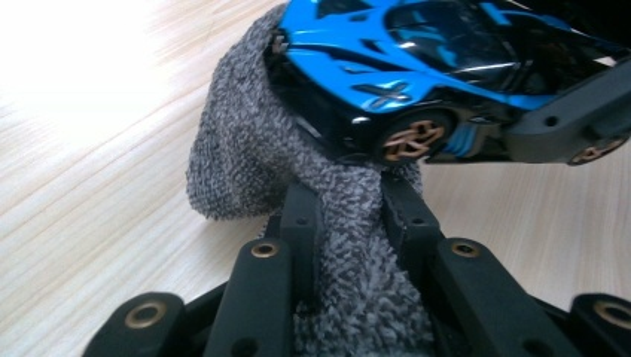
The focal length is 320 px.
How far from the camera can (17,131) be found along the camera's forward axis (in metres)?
0.178

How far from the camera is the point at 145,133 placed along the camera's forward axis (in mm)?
192

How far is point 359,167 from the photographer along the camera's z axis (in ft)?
0.261

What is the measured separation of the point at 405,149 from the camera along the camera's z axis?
85mm

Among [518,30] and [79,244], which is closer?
[518,30]

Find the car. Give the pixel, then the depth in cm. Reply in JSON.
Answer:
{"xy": [417, 51], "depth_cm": 8.9}

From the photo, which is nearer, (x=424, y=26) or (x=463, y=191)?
(x=424, y=26)

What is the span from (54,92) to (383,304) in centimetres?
23.2

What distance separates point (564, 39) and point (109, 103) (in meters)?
0.228

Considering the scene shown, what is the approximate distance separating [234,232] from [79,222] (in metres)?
0.075

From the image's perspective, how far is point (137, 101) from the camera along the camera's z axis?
204 mm

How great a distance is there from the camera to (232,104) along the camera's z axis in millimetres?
95

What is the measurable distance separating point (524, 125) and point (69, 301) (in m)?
0.186

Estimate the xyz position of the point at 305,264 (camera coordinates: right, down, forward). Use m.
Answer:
(-0.002, 0.018, 0.068)

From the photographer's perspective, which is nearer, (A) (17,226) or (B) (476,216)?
(A) (17,226)

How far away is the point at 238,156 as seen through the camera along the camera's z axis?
97 millimetres

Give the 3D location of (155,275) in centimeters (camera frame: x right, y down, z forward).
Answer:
(-7.5, 4.6, 15.1)

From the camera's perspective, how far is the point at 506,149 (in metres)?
0.098
